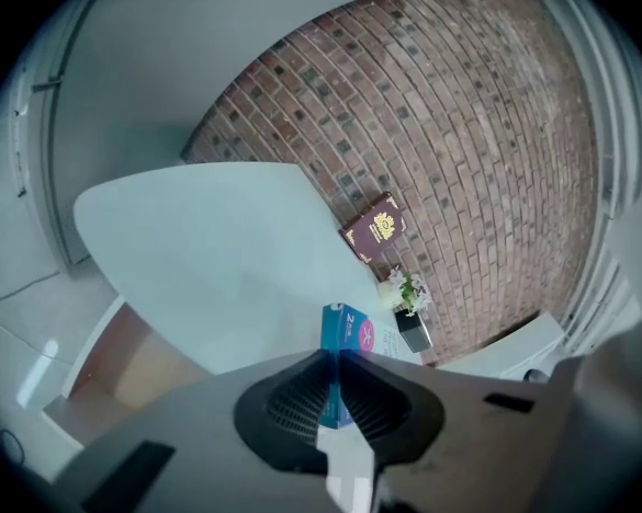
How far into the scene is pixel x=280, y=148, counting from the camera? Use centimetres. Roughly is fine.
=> Approx. 53 cm
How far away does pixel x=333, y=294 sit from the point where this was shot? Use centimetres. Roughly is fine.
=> Approx. 32 cm
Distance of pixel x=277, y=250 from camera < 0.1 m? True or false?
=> False
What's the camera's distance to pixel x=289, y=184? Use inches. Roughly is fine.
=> Approx. 16 in
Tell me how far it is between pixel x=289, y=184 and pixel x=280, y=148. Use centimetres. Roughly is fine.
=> Approx. 25 cm
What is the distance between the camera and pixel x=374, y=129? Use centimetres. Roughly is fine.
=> Approx. 46 cm
